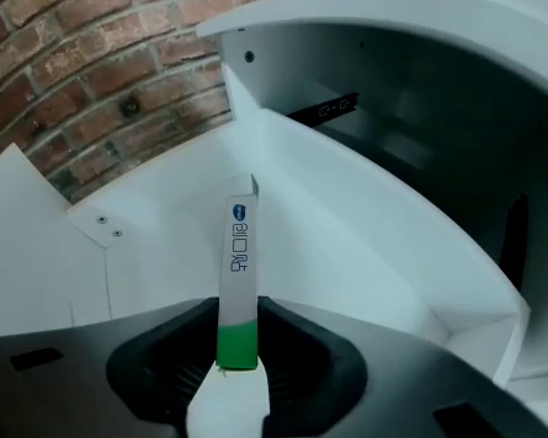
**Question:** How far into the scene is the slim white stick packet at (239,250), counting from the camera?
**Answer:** 4.4 in

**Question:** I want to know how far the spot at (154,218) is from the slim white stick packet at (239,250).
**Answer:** 7.1 in

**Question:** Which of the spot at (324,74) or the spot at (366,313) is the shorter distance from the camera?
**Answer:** the spot at (366,313)

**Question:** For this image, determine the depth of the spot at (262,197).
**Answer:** 9.7 in

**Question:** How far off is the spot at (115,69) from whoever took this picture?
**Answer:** 6.7 in

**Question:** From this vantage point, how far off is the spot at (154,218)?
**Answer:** 8.7 in

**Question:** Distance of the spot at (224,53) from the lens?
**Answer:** 6.7 in

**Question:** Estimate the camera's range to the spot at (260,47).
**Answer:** 7.4 in

